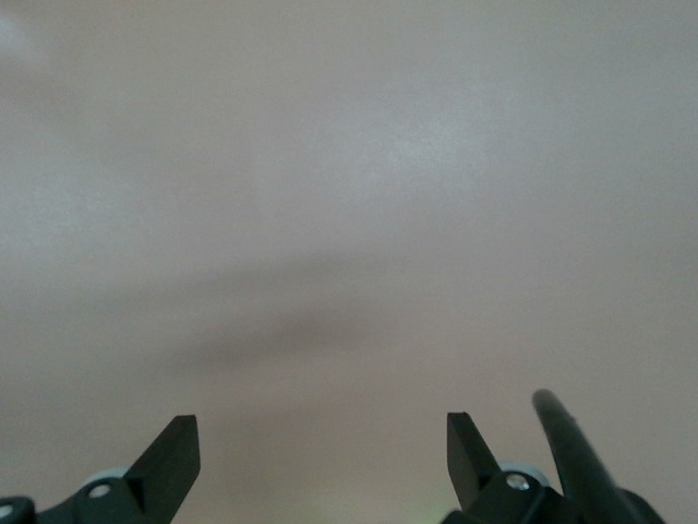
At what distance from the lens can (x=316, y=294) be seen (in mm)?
634

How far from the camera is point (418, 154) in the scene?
60.4cm

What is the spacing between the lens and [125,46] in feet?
1.93

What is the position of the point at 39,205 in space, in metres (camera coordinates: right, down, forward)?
(-0.462, -0.086, 0.619)

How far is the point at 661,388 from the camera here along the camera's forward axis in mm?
650

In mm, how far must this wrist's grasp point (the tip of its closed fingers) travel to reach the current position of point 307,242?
472

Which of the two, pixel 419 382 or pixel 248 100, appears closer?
pixel 248 100

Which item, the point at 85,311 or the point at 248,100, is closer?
the point at 248,100

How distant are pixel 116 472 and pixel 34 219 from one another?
0.42m

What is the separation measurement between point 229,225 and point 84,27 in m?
0.34

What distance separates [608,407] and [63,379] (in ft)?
2.80

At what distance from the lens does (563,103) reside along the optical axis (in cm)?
59.2

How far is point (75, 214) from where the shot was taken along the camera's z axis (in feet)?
2.03

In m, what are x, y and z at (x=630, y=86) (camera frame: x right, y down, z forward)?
(0.392, -0.248, 0.587)

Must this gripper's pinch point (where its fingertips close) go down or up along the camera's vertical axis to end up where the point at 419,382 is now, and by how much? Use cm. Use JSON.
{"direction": "down", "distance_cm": 12.4}

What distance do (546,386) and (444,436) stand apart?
0.581 feet

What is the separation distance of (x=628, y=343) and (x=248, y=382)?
58.9 centimetres

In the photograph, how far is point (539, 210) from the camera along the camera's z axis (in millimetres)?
613

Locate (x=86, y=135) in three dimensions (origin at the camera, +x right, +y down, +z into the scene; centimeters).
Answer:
(-38.4, -18.5, 60.5)

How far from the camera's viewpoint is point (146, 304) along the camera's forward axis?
638 millimetres

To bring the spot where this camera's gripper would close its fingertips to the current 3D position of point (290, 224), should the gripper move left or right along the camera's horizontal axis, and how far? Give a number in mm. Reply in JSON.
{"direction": "left", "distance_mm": 79}

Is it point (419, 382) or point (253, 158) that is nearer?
point (253, 158)

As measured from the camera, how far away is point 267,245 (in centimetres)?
62.5

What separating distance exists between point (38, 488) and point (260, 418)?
386 mm

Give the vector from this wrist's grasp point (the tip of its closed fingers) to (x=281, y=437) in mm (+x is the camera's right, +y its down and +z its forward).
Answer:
(-100, 215, 504)
